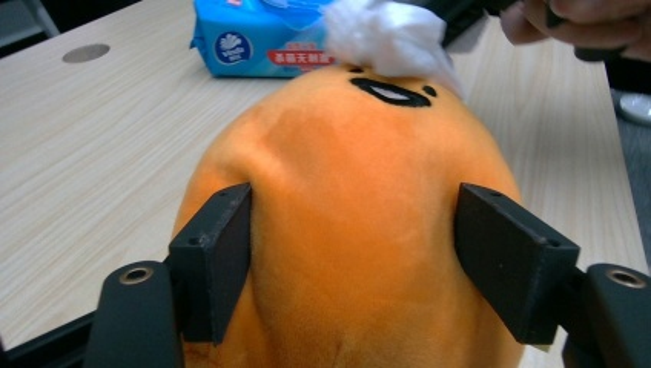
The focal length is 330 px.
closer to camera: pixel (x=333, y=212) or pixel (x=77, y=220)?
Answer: Pixel (x=333, y=212).
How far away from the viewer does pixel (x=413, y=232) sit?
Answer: Approx. 81 mm.
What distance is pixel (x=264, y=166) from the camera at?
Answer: Approx. 87 mm.
